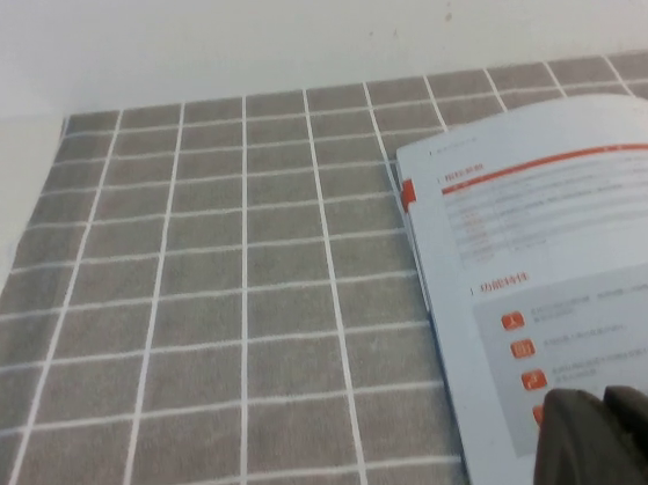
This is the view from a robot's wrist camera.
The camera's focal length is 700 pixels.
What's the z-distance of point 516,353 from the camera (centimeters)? Maybe 33.4cm.
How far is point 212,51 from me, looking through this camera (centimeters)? The depth is 57.7cm.
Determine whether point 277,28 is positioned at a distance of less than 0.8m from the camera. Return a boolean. True
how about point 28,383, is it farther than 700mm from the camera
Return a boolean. False
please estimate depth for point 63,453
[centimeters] The camera is 31.4cm from point 63,453.
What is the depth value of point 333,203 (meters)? The depth is 0.465m.
